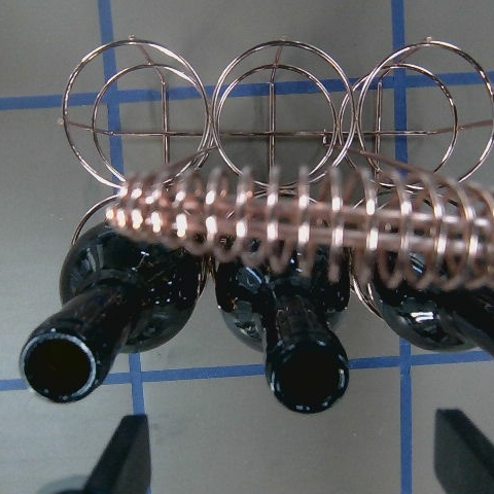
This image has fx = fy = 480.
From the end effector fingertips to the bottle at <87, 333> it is 3 inches.
